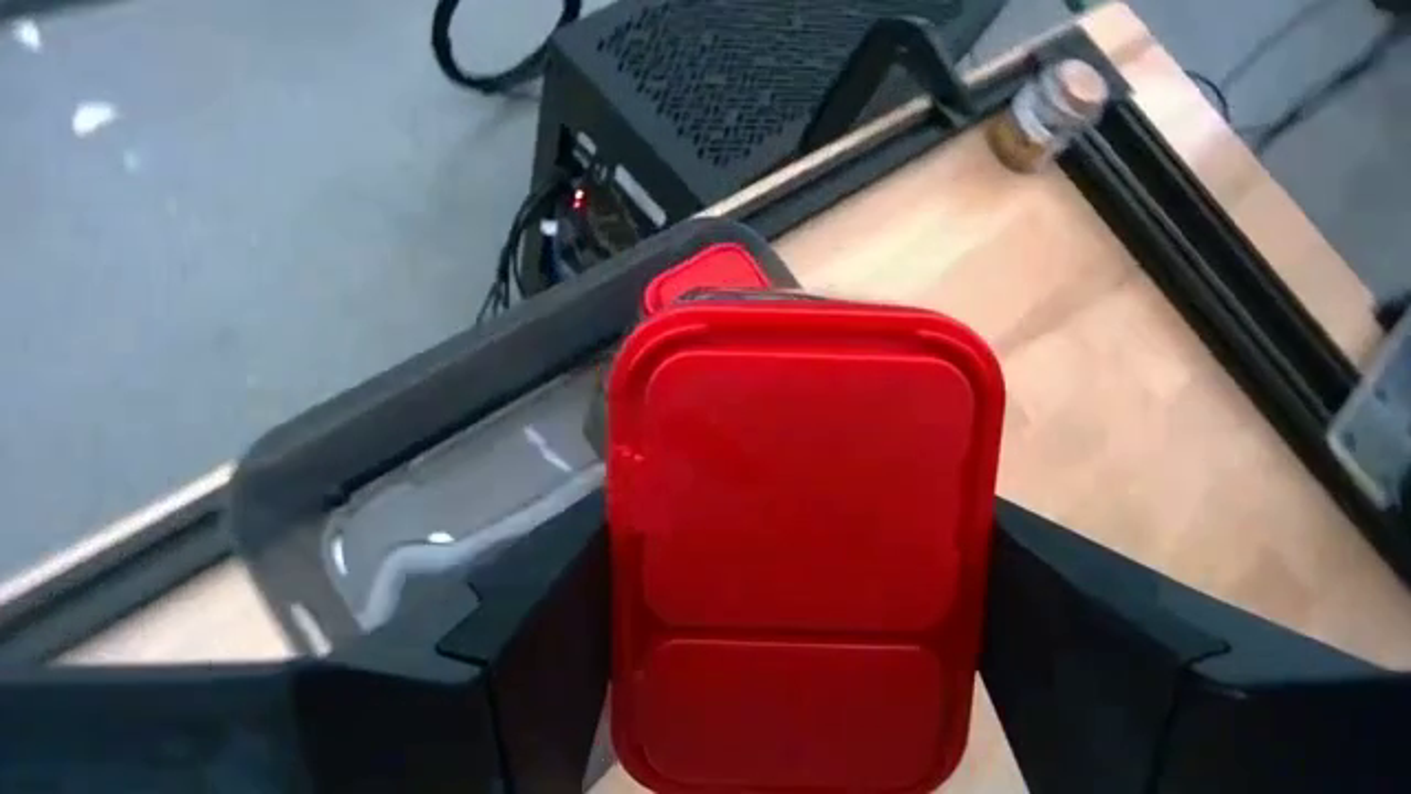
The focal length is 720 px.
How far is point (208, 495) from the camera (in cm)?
24.2
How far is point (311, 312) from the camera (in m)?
1.14
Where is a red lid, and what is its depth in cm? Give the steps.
Location: (799, 442)
Endpoints: (607, 527), (991, 527)
Span in the image = 991 - 607 = 384 px
Actual span: about 4.6 cm
Distance = focal length * actual span / span in the image = 720 * 4.6 / 384 = 8.6 cm
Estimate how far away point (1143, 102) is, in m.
0.50
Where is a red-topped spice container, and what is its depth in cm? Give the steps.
Location: (799, 550)
Endpoints: (609, 528), (991, 528)
Span in the image = 991 - 609 = 382 px
Actual span: about 4.6 cm
Distance = focal length * actual span / span in the image = 720 * 4.6 / 382 = 8.7 cm
